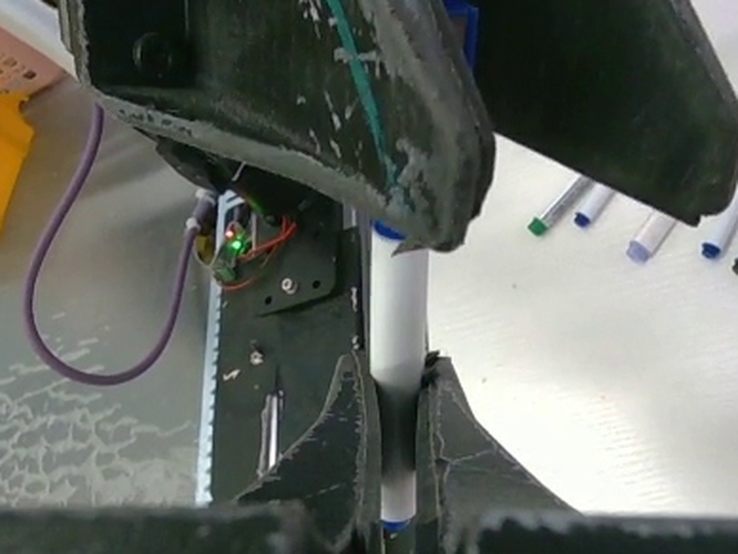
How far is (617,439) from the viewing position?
361mm

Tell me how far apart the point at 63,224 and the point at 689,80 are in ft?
2.293

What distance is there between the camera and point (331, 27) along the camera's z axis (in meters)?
0.085

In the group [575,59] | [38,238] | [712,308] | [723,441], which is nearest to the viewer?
[575,59]

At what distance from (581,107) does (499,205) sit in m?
0.354

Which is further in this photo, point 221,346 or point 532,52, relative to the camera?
point 221,346

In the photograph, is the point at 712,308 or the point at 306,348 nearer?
the point at 712,308

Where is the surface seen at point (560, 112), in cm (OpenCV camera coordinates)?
(2.9, -2.5, 11.1)

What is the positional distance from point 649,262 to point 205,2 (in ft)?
1.075

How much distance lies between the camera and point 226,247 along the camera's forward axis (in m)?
0.552

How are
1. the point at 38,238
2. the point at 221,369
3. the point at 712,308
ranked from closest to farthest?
the point at 712,308 < the point at 221,369 < the point at 38,238

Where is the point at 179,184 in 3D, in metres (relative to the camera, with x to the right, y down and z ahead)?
(-0.160, -0.078, 0.638)

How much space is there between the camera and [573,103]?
10.8 cm

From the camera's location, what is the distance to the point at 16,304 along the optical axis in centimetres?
69.6

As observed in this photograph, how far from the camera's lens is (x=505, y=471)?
3.44 inches

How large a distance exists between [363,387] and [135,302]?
518mm

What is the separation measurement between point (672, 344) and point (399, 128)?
0.328m

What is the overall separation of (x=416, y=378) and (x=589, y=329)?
11.51 inches

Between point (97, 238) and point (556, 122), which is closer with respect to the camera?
point (556, 122)

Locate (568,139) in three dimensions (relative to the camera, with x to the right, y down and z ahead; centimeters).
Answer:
(3.0, -2.1, 11.0)

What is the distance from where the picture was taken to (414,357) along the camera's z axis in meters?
0.120

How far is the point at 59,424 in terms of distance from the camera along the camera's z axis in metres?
0.592

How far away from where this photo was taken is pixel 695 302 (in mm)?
367
